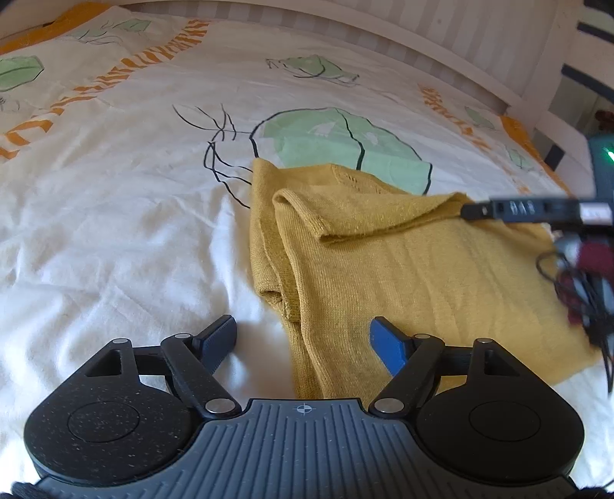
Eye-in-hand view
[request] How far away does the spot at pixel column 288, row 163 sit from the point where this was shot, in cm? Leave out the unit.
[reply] 26.5
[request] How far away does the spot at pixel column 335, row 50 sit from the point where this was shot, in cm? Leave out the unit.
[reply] 76.1
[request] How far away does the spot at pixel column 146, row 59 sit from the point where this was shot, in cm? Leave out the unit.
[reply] 42.0
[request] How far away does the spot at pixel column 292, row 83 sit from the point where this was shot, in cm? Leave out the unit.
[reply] 48.0
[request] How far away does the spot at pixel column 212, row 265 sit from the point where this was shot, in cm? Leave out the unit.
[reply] 15.7
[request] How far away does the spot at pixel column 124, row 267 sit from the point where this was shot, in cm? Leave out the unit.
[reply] 13.6
